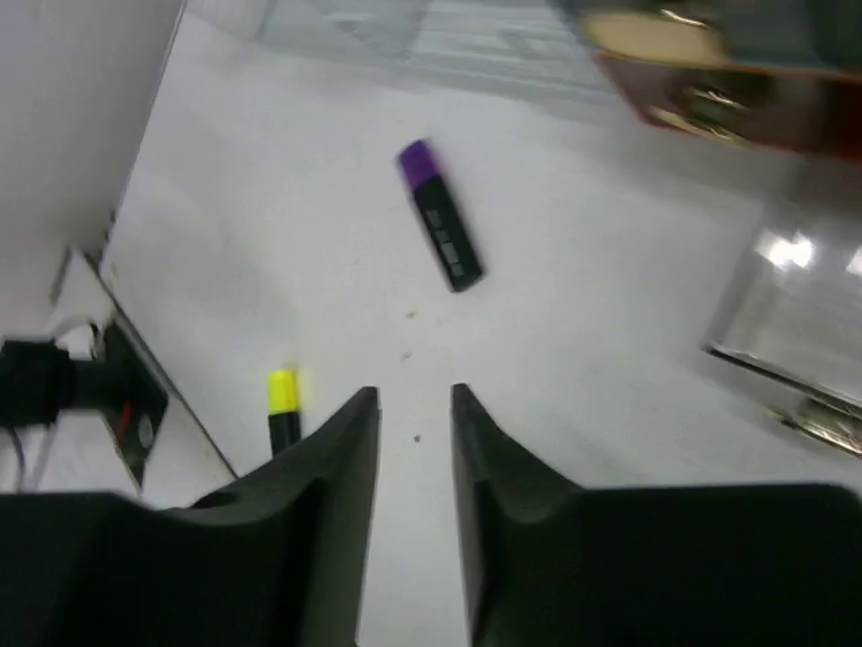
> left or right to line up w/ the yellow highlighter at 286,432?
My answer: left.
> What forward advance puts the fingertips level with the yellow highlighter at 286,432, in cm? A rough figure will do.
Roughly 12 cm ahead of the tips.
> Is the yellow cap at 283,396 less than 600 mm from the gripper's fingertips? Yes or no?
yes
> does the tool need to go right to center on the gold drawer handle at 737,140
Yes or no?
yes
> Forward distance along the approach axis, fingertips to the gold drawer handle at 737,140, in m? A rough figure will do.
Roughly 0.13 m.
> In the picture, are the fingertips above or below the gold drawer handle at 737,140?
In the picture, the fingertips are below the gold drawer handle at 737,140.
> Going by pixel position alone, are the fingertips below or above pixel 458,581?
The fingertips appear above pixel 458,581 in the picture.
